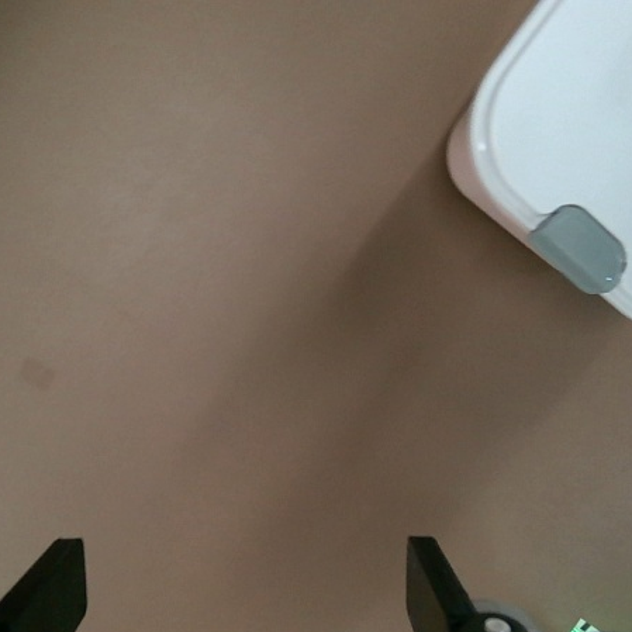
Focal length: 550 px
Prompt: tool tip to the lid, distance please
Use a full sentence.
Response: The lid lies roughly 14.1 in from the fingertips.

